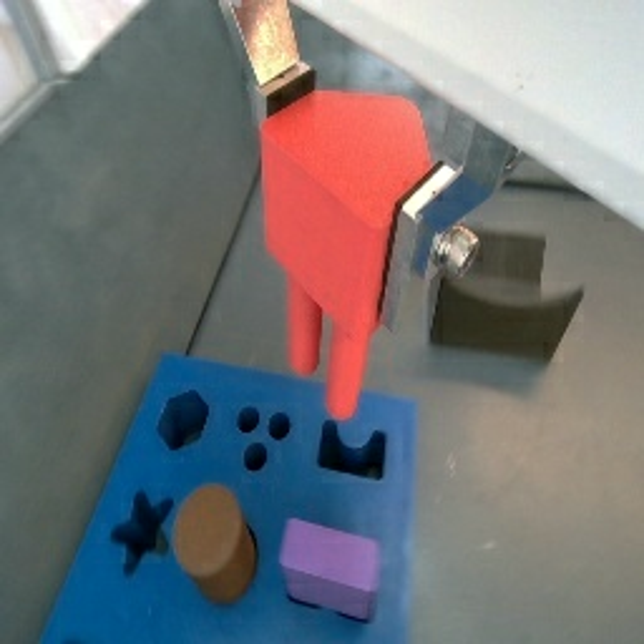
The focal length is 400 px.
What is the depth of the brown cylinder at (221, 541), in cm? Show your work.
Real span ≈ 4.1 cm
Edges: (177, 558), (247, 533)
Apparent span = √((247 − 177)² + (558 − 533)²) = 74 px
Distance = focal length × real span ÷ apparent span = 400 × 4.1 ÷ 74 = 22.2 cm
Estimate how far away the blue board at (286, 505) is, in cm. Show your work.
Real span ≈ 23.0 cm
Edges: (101, 499), (410, 509)
Apparent span = √((410 − 101)² + (509 − 499)²) = 309 px
Distance = focal length × real span ÷ apparent span = 400 × 23.0 ÷ 309 = 29.8 cm
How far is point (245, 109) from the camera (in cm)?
58.4
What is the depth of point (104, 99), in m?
0.414
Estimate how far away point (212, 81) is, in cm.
54.3
